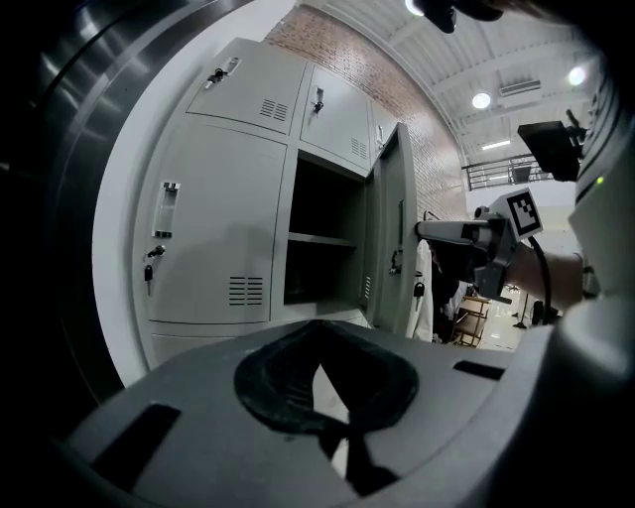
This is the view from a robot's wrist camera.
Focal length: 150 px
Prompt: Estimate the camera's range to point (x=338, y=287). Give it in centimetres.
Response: ~53.7cm

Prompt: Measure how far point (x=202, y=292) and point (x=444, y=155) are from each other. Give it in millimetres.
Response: ~4454mm

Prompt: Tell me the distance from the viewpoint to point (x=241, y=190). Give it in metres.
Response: ~0.273m

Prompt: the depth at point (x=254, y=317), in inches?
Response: ~11.4in

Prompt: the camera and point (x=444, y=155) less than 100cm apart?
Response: Nope

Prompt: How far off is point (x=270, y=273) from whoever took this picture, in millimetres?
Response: ~308mm

